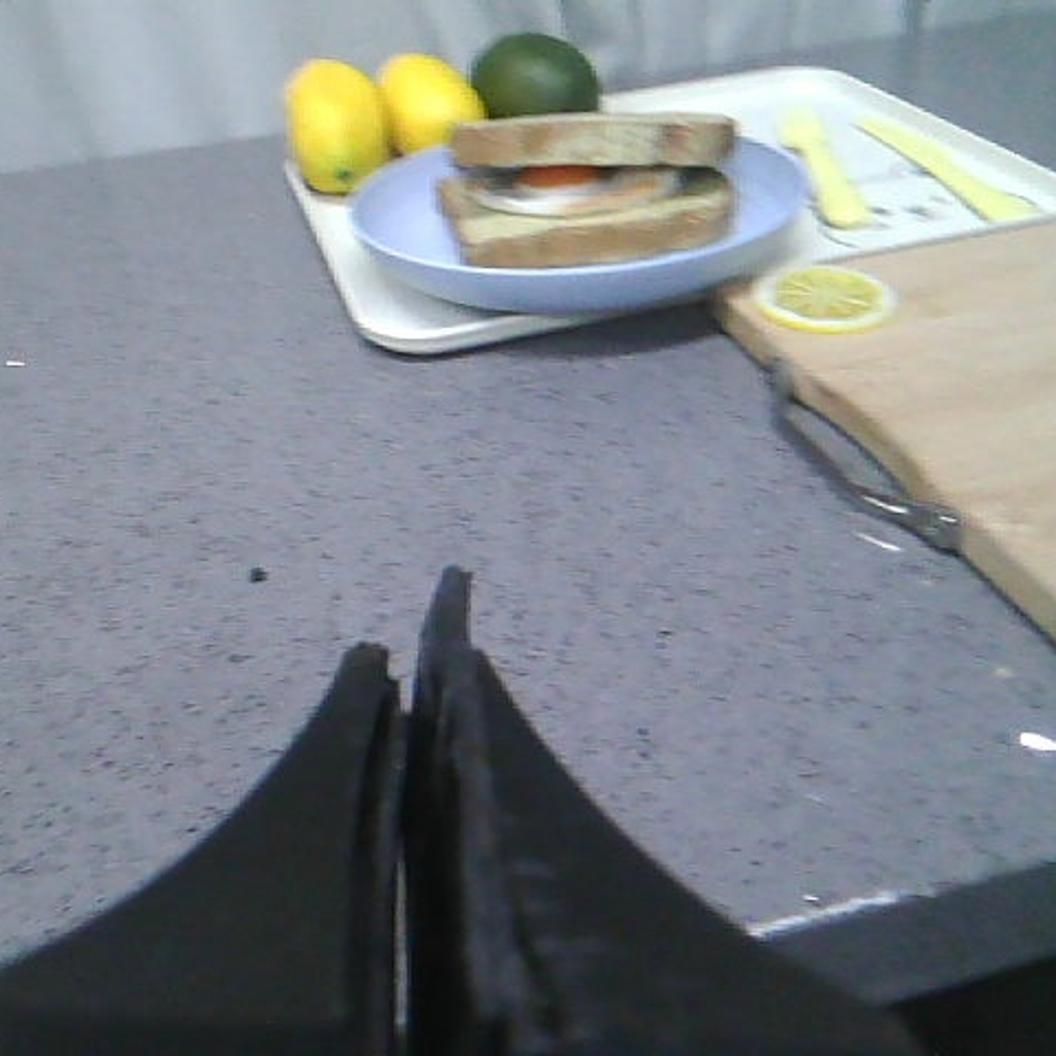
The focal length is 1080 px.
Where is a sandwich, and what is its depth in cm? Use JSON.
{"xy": [559, 188], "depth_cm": 52.3}
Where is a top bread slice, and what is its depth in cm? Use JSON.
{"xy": [696, 141], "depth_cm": 50.6}
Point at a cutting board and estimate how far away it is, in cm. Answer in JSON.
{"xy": [988, 394], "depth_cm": 40.3}
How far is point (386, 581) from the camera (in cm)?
37.1
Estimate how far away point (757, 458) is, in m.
0.411
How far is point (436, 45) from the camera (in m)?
0.757
